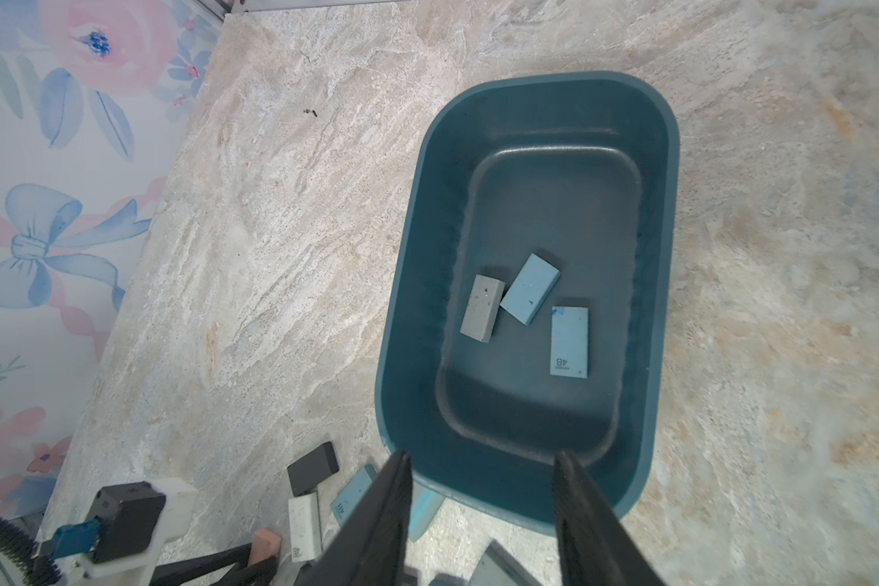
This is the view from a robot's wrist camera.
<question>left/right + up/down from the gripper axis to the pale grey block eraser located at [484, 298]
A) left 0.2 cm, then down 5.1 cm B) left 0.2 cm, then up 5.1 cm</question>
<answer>A)</answer>
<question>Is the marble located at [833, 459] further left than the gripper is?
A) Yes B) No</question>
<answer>B)</answer>
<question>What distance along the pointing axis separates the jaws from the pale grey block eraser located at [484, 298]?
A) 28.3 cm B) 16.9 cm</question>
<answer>B)</answer>
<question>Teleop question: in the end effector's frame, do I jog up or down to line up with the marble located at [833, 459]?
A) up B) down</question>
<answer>B)</answer>
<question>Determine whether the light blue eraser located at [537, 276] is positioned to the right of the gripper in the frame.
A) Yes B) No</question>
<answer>A)</answer>
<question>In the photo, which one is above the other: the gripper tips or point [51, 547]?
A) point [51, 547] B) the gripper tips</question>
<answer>B)</answer>
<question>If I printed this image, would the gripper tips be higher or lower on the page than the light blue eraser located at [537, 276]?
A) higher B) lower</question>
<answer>B)</answer>
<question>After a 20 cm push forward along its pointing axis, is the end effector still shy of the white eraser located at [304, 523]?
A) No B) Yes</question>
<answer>A)</answer>
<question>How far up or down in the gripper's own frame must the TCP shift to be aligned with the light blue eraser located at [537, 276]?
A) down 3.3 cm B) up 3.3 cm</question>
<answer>A)</answer>
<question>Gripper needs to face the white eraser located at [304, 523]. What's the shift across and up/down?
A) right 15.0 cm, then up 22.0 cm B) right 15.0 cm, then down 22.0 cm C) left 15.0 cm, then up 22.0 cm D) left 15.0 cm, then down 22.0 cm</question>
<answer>D)</answer>
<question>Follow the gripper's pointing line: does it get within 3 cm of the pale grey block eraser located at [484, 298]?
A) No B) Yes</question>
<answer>A)</answer>
